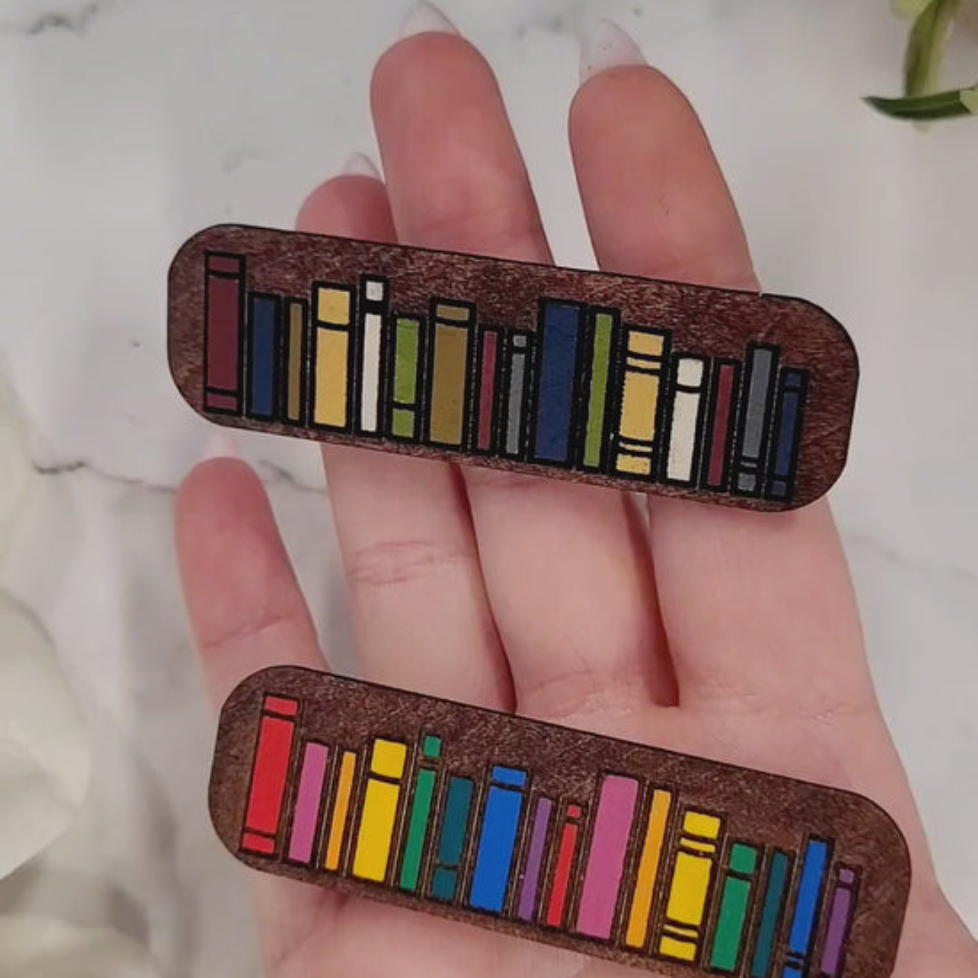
Camera distance of the wooden hair clip at (x=516, y=365) in centimeters? Roughly is fine. Answer in JSON.
Answer: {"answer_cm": 28}
I need the length of the wooden hair clip at (x=516, y=365). Answer in centimeters. Roughly is fine. Answer in JSON.
Answer: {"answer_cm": 7}
